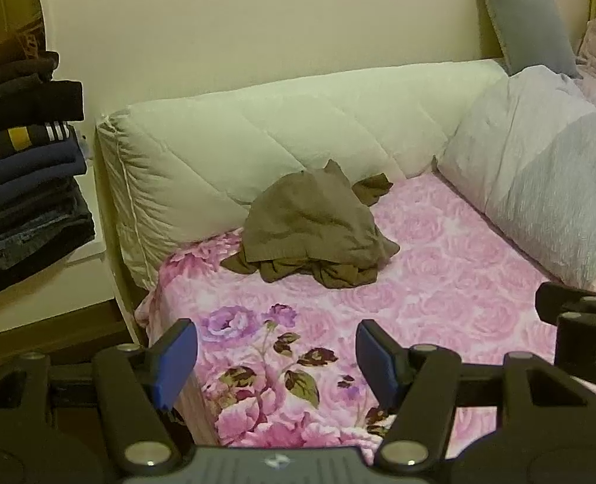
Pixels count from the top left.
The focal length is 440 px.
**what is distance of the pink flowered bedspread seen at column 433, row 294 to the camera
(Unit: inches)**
Roughly 36 inches.

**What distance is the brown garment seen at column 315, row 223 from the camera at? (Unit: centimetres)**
Maybe 96 centimetres.

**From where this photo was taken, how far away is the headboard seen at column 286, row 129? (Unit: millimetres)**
The headboard seen at column 286, row 129 sits about 1076 millimetres away.

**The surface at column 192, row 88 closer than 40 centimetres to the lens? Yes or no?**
no

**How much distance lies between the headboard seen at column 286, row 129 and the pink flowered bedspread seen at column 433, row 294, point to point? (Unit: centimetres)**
Looks like 53 centimetres.

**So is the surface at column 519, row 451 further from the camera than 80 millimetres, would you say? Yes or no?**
no

